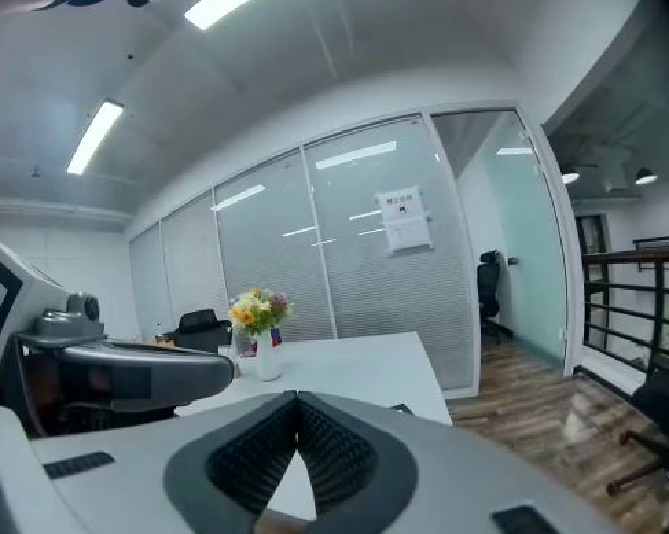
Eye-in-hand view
Judge whether point column 322, row 150 lies more than 10 ft away from the camera.
Answer: No
how far away is point column 214, row 224 from point column 429, row 155
Reply in plain English.
Answer: Roughly 7.0 ft.
Point column 445, row 345 or point column 214, row 224: which one is nearer the camera? Reply in plain English.
Answer: Going with point column 445, row 345.
what is distance of point column 308, row 223 to the camera
Reply in plain English.
Answer: Point column 308, row 223 sits about 5.7 ft away.
How far away does point column 429, row 155 sit from the point where this was shot? Reply in plain English.
Answer: Close to 5.1 ft.
How much distance lies between point column 308, row 223 and point column 345, row 379, point to point? Reply in plain English.
Answer: About 4.5 ft.
How far does point column 322, row 150 sit from point column 445, row 345? Reply in plain English.
Answer: That's roughly 6.2 ft.
